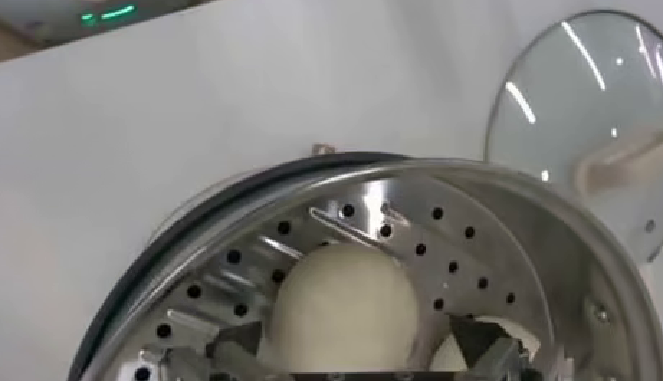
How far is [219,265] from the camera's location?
225mm

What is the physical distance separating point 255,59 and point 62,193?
0.558 ft

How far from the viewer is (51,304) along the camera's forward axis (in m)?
0.337

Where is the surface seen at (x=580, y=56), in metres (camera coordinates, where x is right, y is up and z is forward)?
(0.247, 0.132, 0.475)

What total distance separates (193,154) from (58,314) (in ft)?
0.492

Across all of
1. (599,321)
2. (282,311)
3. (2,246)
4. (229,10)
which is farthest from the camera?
(229,10)

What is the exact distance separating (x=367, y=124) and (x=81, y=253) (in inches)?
9.53

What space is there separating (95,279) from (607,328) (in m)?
0.337

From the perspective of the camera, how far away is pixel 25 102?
32.6cm

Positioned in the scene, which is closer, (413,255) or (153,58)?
(413,255)

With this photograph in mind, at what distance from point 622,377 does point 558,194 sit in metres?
0.134

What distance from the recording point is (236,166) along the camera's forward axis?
0.373m

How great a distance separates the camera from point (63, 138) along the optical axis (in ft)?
1.099

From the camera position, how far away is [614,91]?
0.492 meters

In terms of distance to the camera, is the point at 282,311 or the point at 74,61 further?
the point at 74,61

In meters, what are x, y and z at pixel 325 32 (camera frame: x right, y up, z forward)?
(-0.005, 0.127, 0.391)

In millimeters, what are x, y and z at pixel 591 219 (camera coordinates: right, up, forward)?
(115, -13, 207)

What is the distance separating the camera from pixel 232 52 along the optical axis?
1.210 feet

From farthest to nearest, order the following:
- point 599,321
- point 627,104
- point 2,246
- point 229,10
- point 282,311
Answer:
point 627,104
point 229,10
point 2,246
point 599,321
point 282,311

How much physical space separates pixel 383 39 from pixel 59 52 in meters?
0.243

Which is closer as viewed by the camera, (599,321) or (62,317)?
(599,321)

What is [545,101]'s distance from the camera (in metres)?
0.464

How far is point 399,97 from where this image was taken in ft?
1.359
